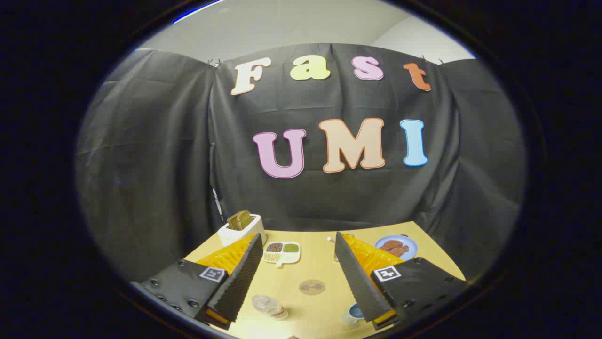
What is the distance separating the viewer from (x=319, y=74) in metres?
0.72

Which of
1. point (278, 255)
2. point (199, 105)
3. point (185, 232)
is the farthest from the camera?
point (199, 105)

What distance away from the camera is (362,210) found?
817 millimetres

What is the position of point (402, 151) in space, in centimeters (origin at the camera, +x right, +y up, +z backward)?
(54.8, 15.3, -73.6)

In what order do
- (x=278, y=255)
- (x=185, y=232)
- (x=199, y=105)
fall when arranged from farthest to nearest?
1. (x=199, y=105)
2. (x=185, y=232)
3. (x=278, y=255)

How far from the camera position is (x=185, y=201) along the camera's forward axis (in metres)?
0.69

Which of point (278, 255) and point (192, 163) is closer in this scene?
point (278, 255)

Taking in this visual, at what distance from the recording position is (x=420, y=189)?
2.416 ft

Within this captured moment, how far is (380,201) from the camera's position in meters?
0.79

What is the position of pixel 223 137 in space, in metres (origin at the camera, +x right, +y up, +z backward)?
(-0.507, 0.274, -0.839)

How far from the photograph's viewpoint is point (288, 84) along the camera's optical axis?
2.474 feet

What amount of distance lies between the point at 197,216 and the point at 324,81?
119.6cm

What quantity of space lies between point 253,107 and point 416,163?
1.04 meters

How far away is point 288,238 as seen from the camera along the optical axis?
0.69m

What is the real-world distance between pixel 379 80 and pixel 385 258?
1.02 m

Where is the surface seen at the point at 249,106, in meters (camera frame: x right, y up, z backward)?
(-0.337, 0.480, -0.807)

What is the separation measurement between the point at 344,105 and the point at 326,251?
32.58 inches

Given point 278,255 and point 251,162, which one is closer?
point 278,255

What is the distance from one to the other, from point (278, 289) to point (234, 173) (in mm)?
755

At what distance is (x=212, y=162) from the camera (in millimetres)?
857

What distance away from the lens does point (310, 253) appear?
56.9 centimetres

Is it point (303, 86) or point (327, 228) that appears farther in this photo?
point (327, 228)

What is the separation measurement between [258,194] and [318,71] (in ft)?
3.03
